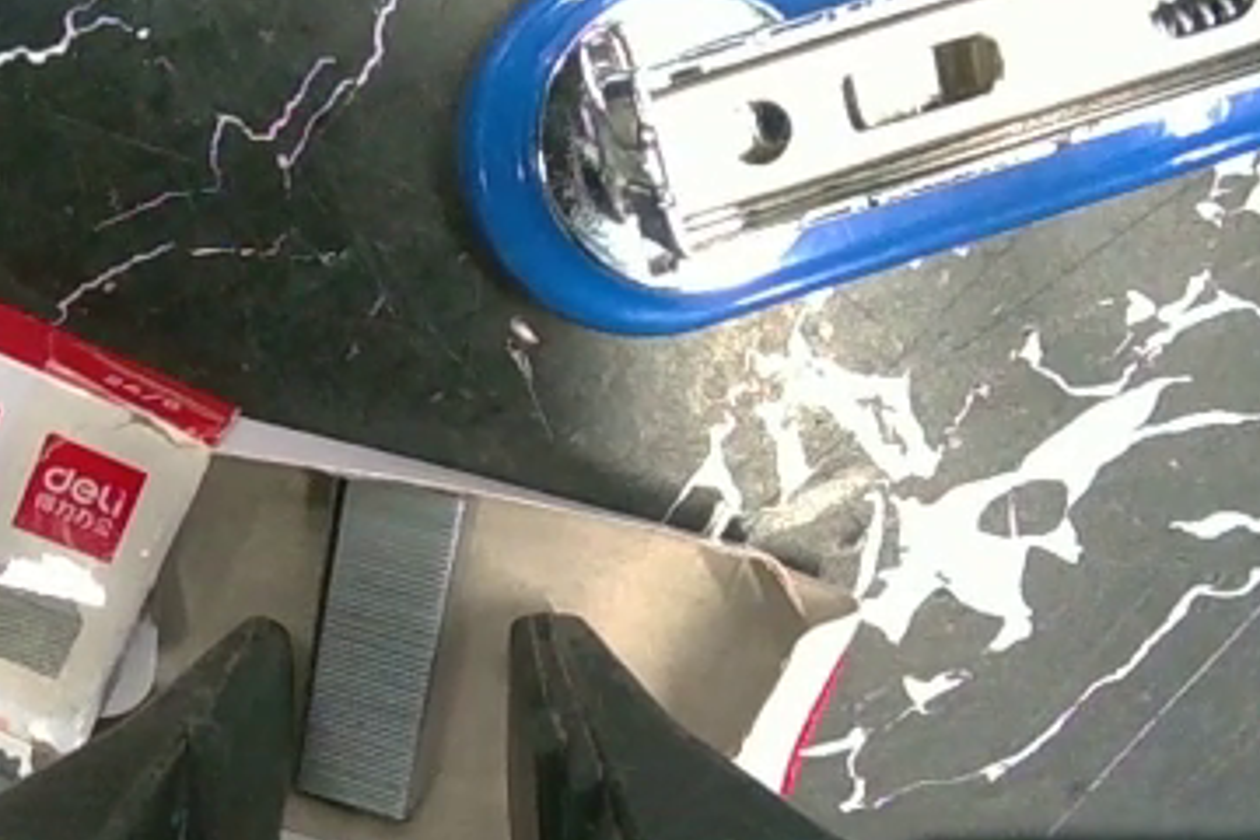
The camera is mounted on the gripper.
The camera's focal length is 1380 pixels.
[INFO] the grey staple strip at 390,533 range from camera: 14.4 cm
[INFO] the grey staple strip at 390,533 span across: 1.3 cm
